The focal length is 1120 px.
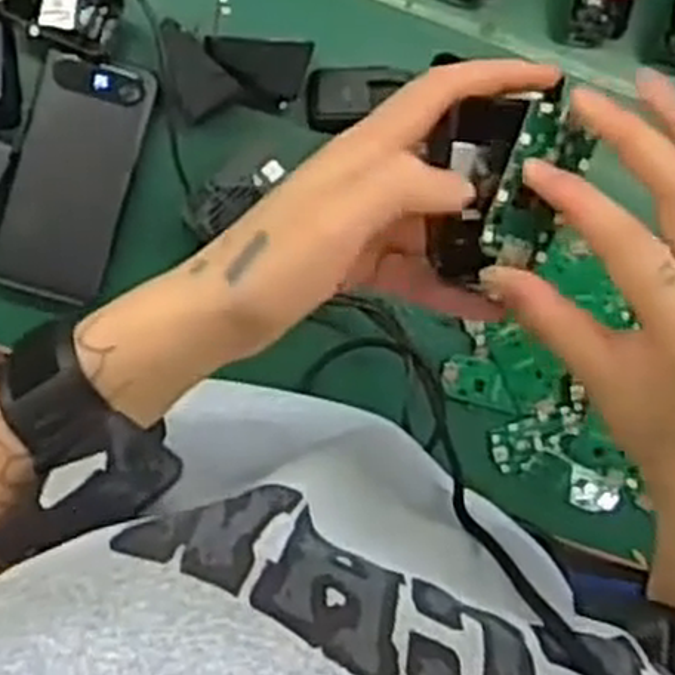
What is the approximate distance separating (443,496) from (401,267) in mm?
167

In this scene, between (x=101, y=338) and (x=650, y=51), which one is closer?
(x=101, y=338)

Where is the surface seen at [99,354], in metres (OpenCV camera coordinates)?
(-0.085, 0.006, 0.397)

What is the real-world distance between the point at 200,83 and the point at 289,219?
0.333 m

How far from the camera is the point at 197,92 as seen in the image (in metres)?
0.685

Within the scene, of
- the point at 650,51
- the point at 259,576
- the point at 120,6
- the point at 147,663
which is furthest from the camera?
the point at 650,51

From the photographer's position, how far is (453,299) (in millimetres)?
441

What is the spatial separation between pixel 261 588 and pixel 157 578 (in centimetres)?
2.9

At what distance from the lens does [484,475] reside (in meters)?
0.765

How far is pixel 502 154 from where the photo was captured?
0.413 metres

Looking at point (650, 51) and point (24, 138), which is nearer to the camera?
point (24, 138)

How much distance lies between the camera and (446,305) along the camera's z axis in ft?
1.456

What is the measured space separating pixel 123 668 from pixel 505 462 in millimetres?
514

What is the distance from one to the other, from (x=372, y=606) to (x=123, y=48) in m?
0.469

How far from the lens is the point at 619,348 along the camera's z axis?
1.336 ft

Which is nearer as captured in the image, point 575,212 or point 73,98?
point 575,212

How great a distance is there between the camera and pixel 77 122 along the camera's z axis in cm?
69.6

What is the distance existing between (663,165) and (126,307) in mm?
193

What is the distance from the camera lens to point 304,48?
0.706 metres

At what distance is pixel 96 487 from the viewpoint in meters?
0.370

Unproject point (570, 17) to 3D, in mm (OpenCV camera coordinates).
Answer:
(161, -222, 770)

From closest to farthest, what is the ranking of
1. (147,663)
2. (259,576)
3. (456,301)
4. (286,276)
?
(147,663) < (259,576) < (286,276) < (456,301)

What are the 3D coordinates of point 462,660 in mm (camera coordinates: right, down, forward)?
(36, 94, 332)
